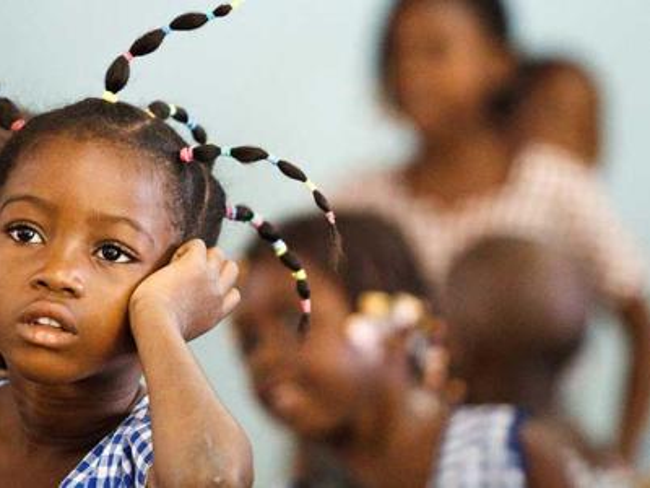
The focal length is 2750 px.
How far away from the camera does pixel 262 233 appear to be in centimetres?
356

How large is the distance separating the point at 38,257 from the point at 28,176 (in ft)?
0.47

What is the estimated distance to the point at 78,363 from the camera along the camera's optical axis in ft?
10.4

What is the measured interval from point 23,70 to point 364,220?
189 centimetres

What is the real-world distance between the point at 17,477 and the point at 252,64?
472 centimetres

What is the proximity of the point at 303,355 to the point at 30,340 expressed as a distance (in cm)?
213

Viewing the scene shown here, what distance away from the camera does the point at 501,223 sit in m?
8.18

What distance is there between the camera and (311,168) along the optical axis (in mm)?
8337

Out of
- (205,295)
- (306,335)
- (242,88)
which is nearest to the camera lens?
(205,295)

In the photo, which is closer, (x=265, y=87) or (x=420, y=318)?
(x=420, y=318)

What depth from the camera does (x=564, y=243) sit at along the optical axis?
27.2ft

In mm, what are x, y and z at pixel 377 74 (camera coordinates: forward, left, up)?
(8479, -163, 523)

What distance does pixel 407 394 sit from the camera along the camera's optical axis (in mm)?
5532

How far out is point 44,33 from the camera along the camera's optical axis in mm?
7607

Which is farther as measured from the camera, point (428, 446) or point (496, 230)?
point (496, 230)

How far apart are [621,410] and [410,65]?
1259 millimetres

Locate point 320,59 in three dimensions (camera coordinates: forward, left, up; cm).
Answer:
(839, 1, 56)

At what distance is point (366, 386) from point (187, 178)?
2.08m

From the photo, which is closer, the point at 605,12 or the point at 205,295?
the point at 205,295

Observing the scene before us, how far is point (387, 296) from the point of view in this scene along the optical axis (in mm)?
5643

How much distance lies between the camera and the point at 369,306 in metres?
5.51

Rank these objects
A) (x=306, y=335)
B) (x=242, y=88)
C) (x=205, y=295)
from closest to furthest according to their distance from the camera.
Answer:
(x=205, y=295)
(x=306, y=335)
(x=242, y=88)

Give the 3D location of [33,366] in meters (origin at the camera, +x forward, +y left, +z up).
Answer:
(3.17, 0.34, -0.14)
